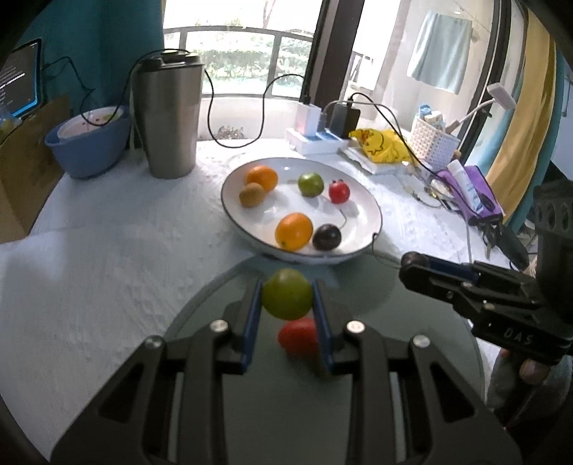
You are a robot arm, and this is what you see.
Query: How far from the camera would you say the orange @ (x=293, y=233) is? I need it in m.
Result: Looks like 0.187 meters.
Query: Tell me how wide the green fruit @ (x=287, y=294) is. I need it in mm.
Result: Looks like 27 millimeters.
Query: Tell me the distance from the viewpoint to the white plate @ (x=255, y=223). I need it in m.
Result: 0.223 meters from the camera.
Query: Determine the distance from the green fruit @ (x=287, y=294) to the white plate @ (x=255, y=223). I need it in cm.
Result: Roughly 12.6 centimeters in a straight line.
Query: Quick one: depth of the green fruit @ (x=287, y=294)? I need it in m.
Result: I'd say 0.107 meters.
